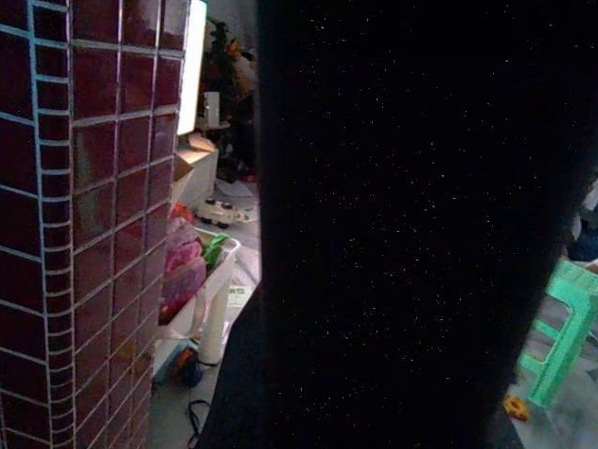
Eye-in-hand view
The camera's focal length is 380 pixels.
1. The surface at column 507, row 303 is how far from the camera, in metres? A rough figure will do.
It's roughly 0.06 m from the lens.
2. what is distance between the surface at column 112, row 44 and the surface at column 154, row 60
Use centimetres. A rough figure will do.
roughly 6 cm
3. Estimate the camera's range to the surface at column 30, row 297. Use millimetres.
I'd estimate 279 mm.
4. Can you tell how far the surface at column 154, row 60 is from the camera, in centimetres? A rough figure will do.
It's roughly 31 cm from the lens.
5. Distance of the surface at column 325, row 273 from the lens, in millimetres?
It's about 63 mm away.
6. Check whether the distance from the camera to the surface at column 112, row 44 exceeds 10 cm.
yes
